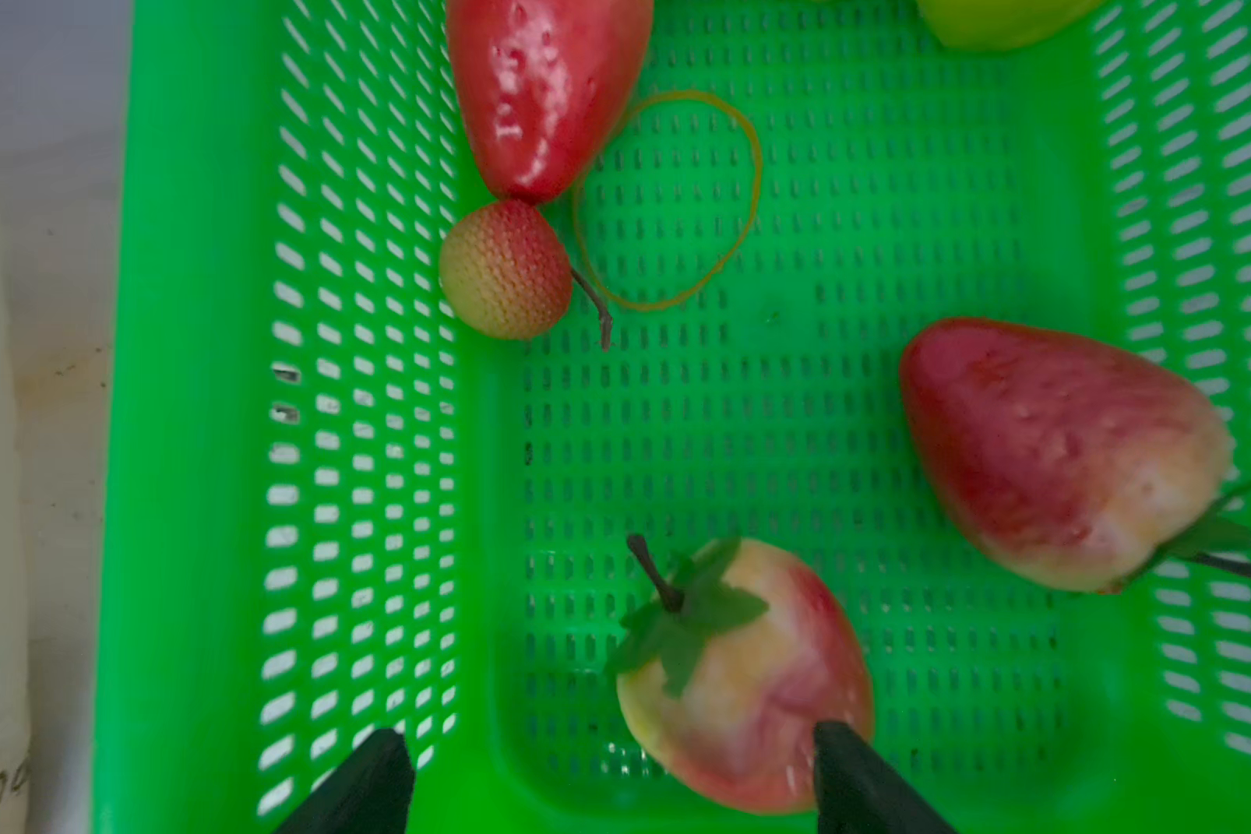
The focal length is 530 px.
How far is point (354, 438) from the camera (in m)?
0.119
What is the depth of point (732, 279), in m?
0.176
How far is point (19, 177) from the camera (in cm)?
19.3
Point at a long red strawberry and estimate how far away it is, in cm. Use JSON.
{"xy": [544, 88], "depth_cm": 14.5}
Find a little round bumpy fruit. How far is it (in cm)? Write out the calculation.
Pixel: (503, 271)
Endpoints: (454, 309), (558, 238)
Size in the image = √((558 − 454)² + (309 − 238)²) = 126 px
Real size ≈ 3.6 cm
Depth = focal length × real size ÷ size in the image = 530 × 3.6 ÷ 126 = 15.1 cm
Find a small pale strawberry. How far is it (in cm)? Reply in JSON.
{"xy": [746, 687], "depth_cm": 12.5}
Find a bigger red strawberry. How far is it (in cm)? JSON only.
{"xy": [1054, 452], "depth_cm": 12.8}
